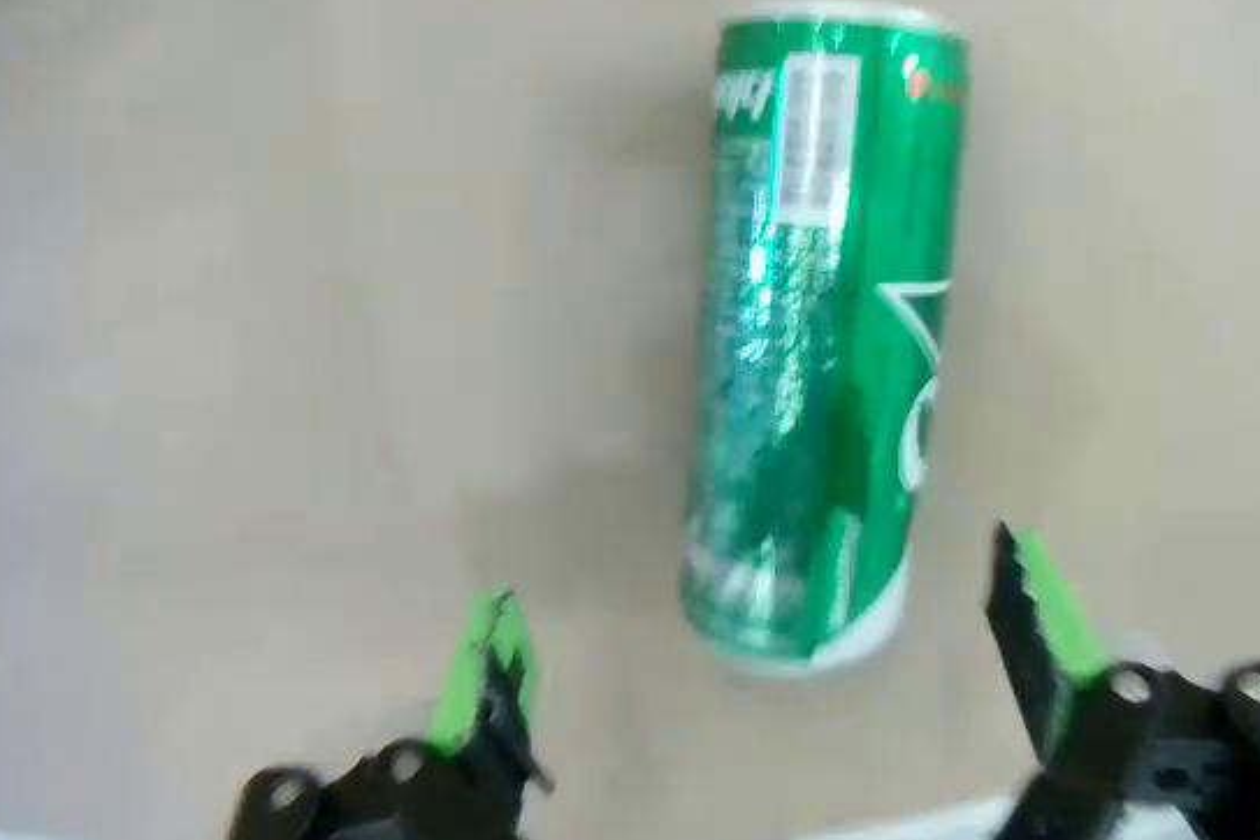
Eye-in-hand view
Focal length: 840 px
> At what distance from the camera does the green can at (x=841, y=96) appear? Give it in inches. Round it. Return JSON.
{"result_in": 6}
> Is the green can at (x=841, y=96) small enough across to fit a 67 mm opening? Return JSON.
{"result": true}
